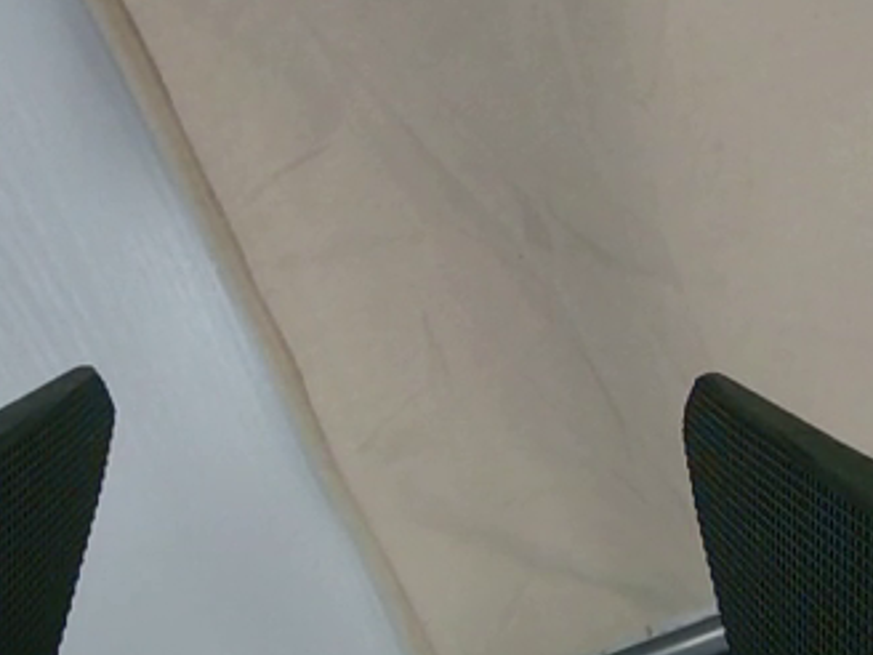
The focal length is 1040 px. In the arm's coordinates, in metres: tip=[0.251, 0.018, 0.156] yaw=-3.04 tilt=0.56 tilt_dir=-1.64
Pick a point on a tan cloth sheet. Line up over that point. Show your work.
Tan cloth sheet: at (642, 1)
Going straight down, the gripper lands at: (346, 176)
Error right in the image: about 0.080 m
Error up in the image: about 0.046 m
Image right, in the arm's axes = (cos(yaw), sin(yaw)) = (cos(-3.04), sin(-3.04)) = (-0.995, -0.101)
Image up, in the arm's axes = (-sin(yaw), cos(yaw)) = (0.101, -0.995)
Move = error right * image right + error up * image up = 0.080 * (-0.995, -0.101) + 0.046 * (0.101, -0.995) = (-0.075, -0.054) m
New position = tip + move = (0.251, 0.018) + (-0.075, -0.054) = (0.176, -0.036) m
Distance to move = sqrt((-0.075)^2 + (-0.054)^2) = 0.092 m
Lined up before moving (within 0.02 m)? 0.092 >= 0.02, so no
